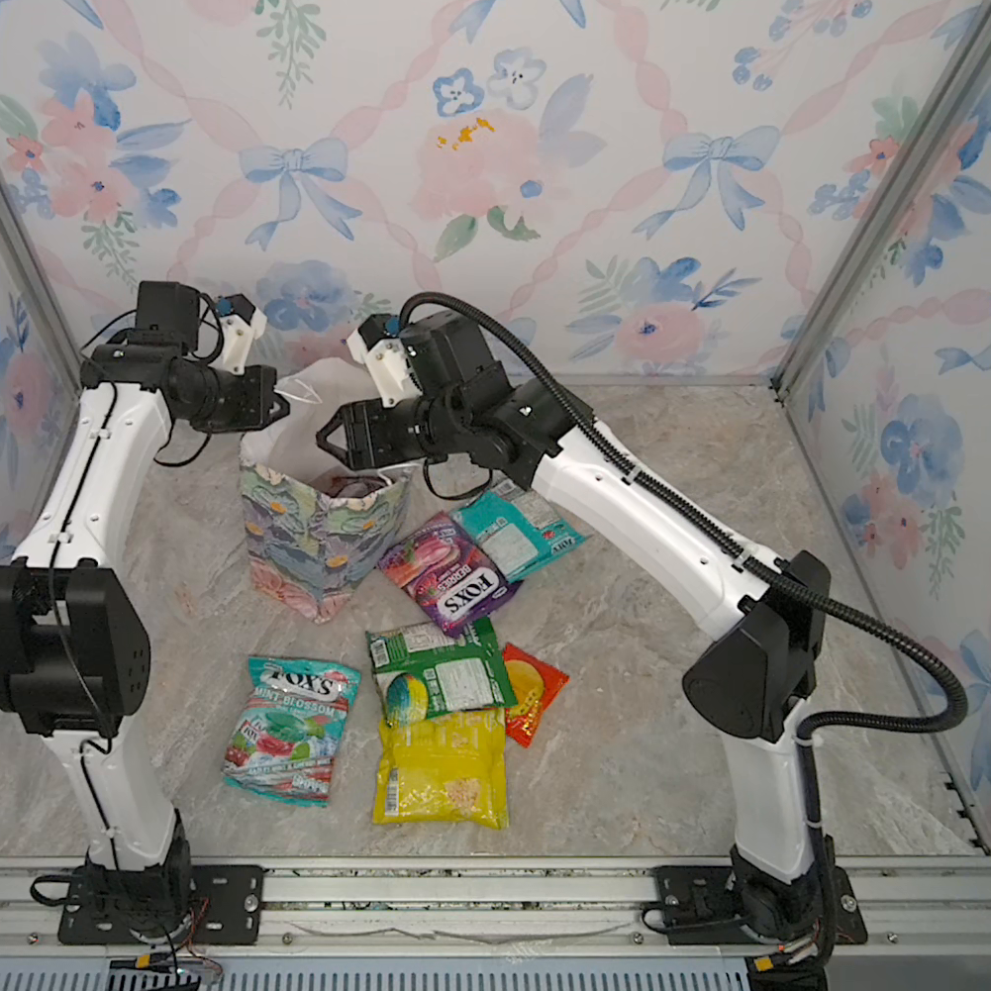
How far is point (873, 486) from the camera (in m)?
1.055
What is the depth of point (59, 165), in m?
0.975
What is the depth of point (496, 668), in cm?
89.6
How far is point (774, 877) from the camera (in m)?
0.639
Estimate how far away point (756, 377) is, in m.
1.265
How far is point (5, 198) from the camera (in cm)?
99.3
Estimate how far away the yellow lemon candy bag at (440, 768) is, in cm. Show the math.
True span ~ 14.9 cm
Edges: (374, 768), (507, 768)
Apparent span = 507 - 374 = 133 px
Focal length ~ 740 px
Depth = focal length * true span / apparent span = 740 * 14.9 / 133 = 82.9 cm
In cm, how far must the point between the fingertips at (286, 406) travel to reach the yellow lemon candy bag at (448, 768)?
45.2
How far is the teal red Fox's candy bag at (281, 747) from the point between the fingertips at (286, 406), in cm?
38.9
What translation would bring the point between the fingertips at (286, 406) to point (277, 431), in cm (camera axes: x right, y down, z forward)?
-0.8, 3.0, -1.4
